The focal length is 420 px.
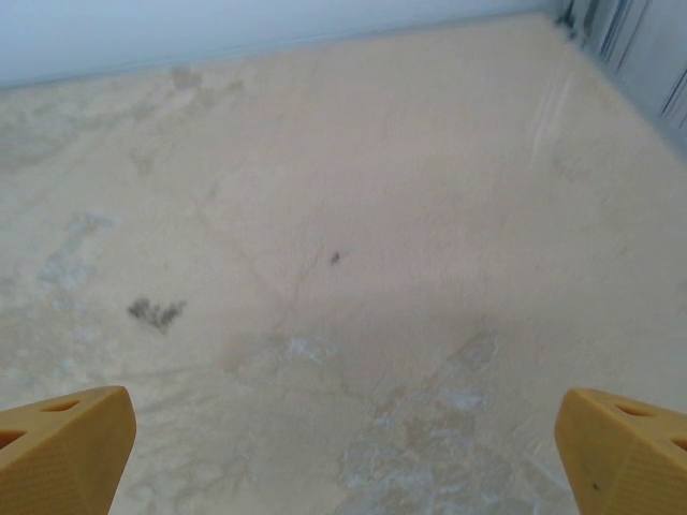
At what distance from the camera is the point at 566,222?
236 millimetres

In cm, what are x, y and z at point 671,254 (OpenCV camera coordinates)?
(17.1, 0.0, 21.7)

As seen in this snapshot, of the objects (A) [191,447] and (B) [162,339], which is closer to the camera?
(A) [191,447]

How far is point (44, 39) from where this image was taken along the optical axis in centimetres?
42.9

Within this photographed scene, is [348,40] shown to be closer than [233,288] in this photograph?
No

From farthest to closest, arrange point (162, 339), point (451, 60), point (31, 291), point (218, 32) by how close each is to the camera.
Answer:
point (218, 32)
point (451, 60)
point (31, 291)
point (162, 339)

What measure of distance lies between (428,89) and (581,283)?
19.4 cm

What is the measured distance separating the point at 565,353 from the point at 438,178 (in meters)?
0.13

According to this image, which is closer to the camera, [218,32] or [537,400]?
[537,400]

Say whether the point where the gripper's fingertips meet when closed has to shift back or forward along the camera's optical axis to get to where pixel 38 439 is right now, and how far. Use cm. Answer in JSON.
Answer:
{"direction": "back", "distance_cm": 2.5}

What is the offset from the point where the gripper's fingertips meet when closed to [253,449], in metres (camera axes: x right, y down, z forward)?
(-0.037, 0.047, 0.082)

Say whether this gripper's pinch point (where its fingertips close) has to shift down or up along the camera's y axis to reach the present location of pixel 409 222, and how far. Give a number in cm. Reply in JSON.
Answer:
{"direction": "up", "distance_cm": 5.3}

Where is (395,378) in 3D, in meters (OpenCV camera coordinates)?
(0.024, 0.055, 0.189)

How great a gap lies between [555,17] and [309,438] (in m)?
0.43

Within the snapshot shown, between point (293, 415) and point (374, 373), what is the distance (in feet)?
0.13

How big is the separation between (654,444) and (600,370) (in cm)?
13.5

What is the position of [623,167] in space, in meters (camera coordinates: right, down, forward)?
(0.174, -0.054, 0.259)

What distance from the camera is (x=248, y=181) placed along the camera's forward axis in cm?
28.0

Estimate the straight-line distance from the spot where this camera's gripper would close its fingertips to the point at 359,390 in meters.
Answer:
0.10

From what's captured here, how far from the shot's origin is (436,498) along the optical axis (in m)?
0.16

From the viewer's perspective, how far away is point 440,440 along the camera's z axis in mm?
171

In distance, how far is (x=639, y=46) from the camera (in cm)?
33.6

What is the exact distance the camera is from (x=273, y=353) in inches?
7.94

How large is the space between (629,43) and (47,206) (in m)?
0.46

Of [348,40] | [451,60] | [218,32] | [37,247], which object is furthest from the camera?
[218,32]

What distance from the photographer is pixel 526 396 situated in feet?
0.59

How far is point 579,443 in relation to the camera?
86 millimetres
